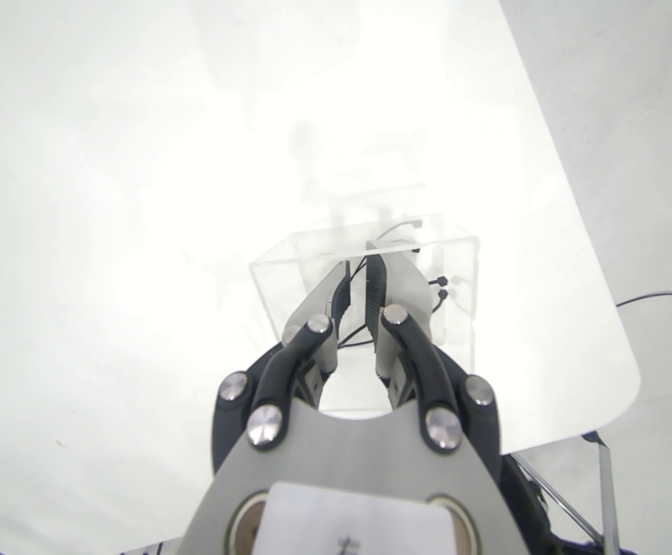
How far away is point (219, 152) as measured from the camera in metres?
0.127

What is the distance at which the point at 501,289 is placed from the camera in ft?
0.465

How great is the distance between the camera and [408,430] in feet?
0.187

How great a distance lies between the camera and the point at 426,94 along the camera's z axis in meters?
0.108

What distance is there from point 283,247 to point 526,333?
0.542ft

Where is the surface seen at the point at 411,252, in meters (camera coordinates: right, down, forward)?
(0.032, -0.004, 0.136)

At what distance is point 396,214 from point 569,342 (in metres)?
0.141

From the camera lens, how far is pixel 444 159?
118 mm

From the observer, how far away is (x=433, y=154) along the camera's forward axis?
117 millimetres

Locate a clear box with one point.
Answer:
(273, 295)

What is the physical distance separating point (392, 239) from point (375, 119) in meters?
0.062

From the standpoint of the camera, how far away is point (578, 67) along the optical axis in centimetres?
63.2

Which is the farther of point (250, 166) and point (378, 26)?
point (250, 166)

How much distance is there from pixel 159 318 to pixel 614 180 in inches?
44.40

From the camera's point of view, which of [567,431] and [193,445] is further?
[193,445]

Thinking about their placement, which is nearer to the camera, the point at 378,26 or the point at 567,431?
the point at 378,26

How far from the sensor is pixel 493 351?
0.159m

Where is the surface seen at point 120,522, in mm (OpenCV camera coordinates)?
(-333, 370, 324)
